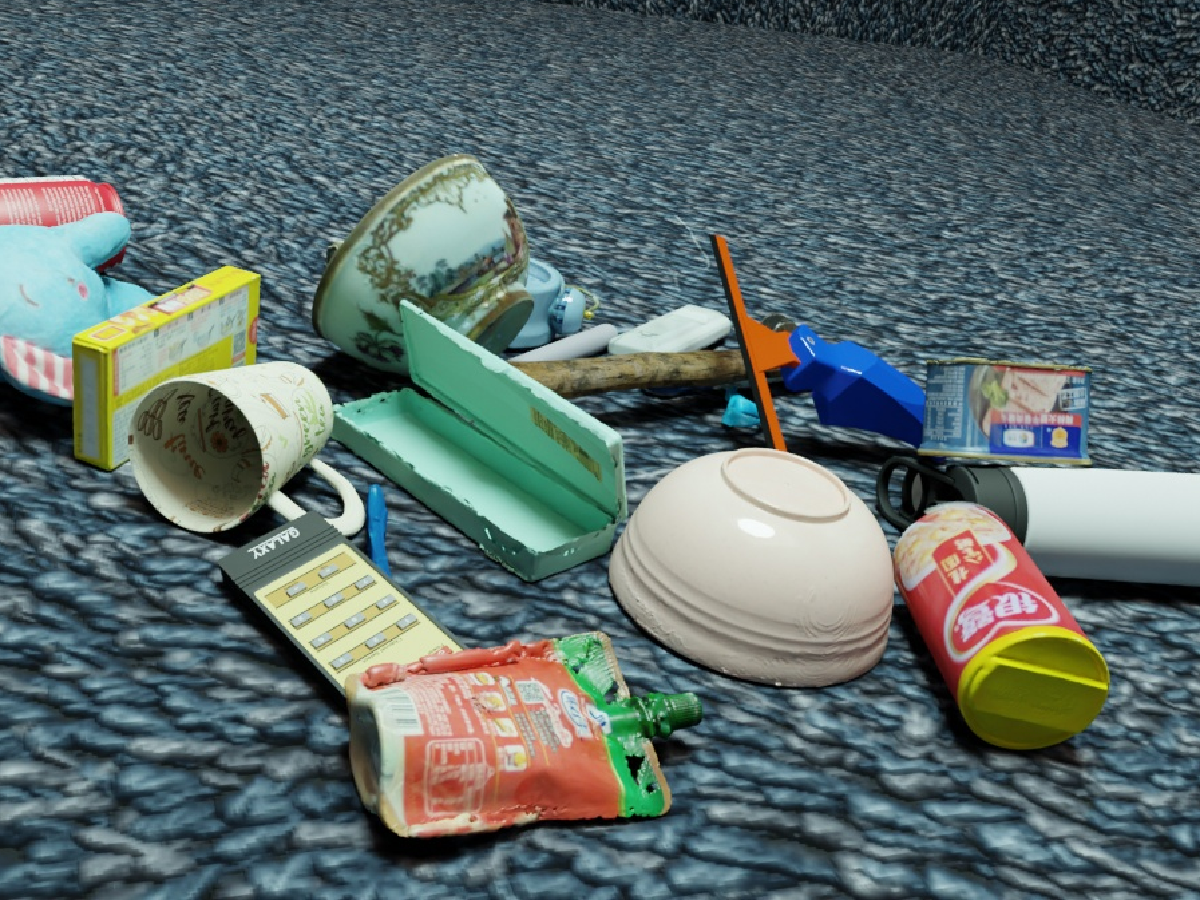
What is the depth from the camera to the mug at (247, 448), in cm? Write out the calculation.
Edges: (135, 479), (348, 481)
Actual span across the view: about 11.4 cm
Span in pixels = sqrt((348 - 135)^2 + (481 - 479)^2) = 213 px
Focal length: about 1230 px
Depth = focal length * actual span / span in pixels = 1230 * 11.4 / 213 = 65.8 cm
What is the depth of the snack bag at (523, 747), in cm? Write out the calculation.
Edges: (350, 751), (701, 717)
Actual span across the view: about 14.6 cm
Span in pixels = sqrt((701 - 350)^2 + (751 - 717)^2) = 353 px
Depth = focal length * actual span / span in pixels = 1230 * 14.6 / 353 = 50.9 cm
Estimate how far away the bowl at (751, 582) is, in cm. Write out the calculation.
Edges: (608, 566), (893, 566)
Actual span across the view: about 14.9 cm
Span in pixels = 893 - 608 = 285 px
Depth = focal length * actual span / span in pixels = 1230 * 14.9 / 285 = 64.3 cm
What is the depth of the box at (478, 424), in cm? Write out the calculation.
Edges: (369, 396), (604, 554)
Actual span across the view: about 16.1 cm
Span in pixels = sqrt((604 - 369)^2 + (554 - 396)^2) = 283 px
Depth = focal length * actual span / span in pixels = 1230 * 16.1 / 283 = 70.0 cm
